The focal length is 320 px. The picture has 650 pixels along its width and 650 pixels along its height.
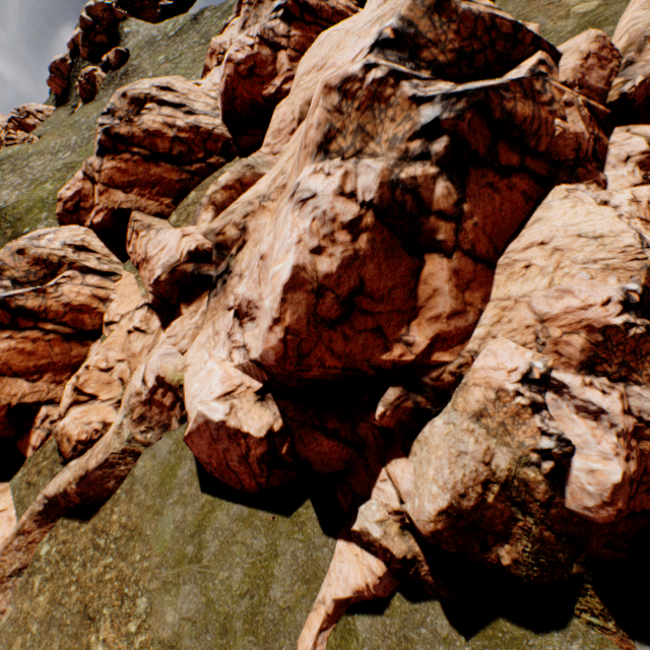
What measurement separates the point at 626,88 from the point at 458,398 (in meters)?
11.6

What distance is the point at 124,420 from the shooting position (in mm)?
16047

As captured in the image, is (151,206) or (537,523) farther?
(151,206)

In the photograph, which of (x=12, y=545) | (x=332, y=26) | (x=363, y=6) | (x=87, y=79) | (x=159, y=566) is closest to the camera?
(x=159, y=566)

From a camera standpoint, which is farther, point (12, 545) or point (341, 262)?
point (12, 545)

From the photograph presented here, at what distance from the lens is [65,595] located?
1381 cm

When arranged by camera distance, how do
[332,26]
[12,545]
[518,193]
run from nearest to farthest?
1. [518,193]
2. [12,545]
3. [332,26]

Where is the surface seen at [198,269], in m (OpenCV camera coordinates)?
(-6.77, -2.96, 17.39)

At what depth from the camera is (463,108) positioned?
905 centimetres

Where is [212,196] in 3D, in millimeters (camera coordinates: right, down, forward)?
(-6793, -7777, 19672)

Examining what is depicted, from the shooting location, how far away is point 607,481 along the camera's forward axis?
6387mm

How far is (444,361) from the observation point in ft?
30.2

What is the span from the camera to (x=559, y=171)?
10047mm

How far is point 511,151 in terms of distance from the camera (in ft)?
31.7

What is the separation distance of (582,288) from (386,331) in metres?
4.72

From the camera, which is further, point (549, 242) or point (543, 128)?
point (543, 128)

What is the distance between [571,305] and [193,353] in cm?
1466

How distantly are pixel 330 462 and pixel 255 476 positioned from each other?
2808mm

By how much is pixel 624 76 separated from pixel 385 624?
720 inches

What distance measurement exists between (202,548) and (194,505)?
5.24ft

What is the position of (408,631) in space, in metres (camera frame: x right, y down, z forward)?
(2.12, 7.74, 8.21)

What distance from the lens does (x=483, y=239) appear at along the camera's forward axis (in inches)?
364

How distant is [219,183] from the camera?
20.1m
